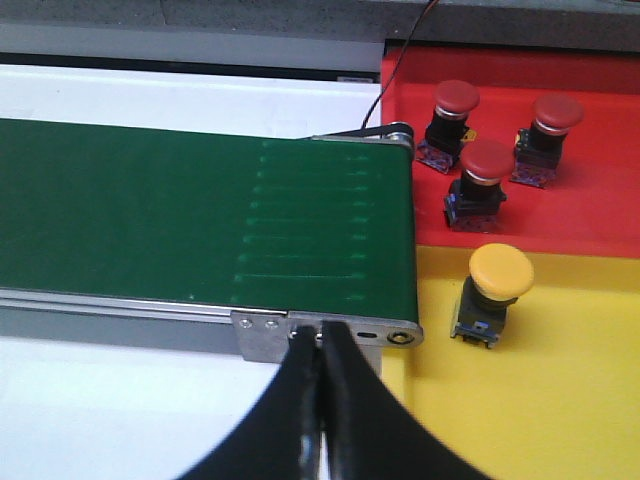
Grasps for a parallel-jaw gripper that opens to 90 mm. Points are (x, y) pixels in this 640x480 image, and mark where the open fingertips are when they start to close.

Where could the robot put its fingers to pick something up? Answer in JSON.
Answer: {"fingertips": [[446, 270], [535, 315]]}

